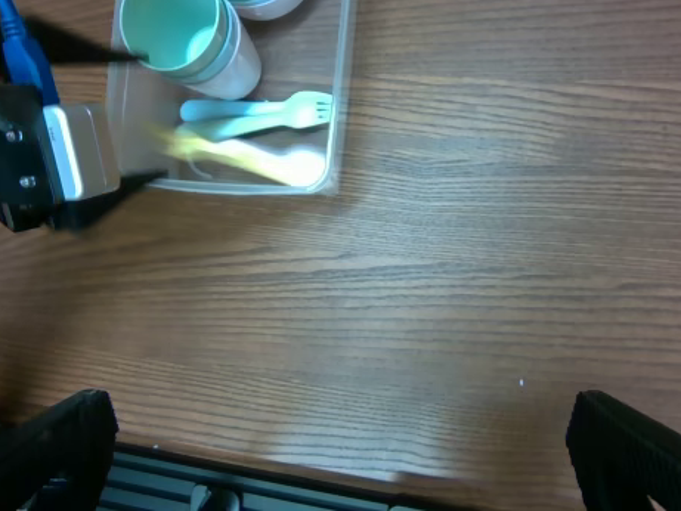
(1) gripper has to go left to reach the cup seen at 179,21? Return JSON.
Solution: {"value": true}
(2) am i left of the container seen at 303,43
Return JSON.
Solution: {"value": false}
